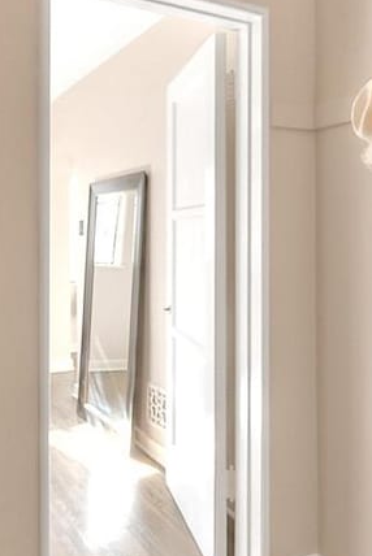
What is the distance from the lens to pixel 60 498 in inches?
118

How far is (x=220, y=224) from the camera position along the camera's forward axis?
2349 mm

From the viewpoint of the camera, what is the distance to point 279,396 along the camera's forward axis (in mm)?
2236

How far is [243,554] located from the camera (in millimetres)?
2264

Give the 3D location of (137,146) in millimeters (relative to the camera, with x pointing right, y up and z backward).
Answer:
(-308, 813, -3866)

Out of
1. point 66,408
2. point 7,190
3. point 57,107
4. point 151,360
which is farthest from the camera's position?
point 57,107

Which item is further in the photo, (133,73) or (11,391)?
(133,73)

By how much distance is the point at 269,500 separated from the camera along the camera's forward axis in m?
2.21

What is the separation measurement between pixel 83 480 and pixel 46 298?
1.85 m

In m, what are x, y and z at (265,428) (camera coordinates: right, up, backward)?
(0.28, -0.54, -2.19)

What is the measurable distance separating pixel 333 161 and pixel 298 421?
95 cm

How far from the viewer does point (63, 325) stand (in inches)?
247

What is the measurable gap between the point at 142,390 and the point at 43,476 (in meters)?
2.08

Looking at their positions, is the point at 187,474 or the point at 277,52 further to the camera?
the point at 187,474

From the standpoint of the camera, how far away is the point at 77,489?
10.3 ft

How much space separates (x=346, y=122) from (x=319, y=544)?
60.6 inches

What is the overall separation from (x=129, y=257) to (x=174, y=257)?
925 mm

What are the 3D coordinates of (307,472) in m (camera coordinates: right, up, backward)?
(0.45, -0.73, -2.30)

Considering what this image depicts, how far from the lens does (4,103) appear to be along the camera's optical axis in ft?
5.41

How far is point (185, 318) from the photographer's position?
2.82m

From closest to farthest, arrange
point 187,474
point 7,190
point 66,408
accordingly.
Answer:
point 7,190 → point 187,474 → point 66,408

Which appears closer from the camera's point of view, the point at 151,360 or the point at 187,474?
the point at 187,474

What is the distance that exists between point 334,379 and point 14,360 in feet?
3.82
